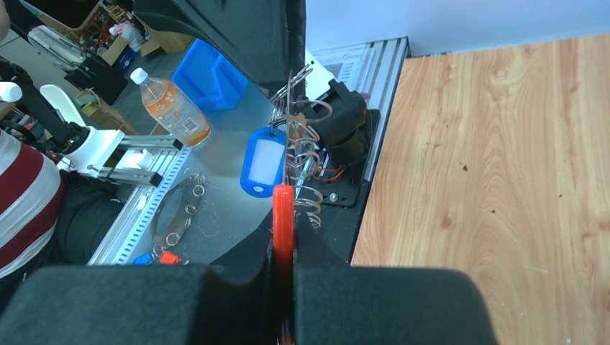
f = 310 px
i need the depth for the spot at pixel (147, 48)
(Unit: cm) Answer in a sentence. That's 383.4 centimeters.
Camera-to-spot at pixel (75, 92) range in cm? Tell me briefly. About 348.9 centimeters.
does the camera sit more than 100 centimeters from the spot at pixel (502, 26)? no
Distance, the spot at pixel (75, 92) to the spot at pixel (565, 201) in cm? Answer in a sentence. The distance is about 435.5 centimeters.
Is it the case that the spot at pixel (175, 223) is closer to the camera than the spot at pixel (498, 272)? no
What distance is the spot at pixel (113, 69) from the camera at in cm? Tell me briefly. About 362.2 centimeters.
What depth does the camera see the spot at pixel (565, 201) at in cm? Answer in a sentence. That's 36.5 centimeters.
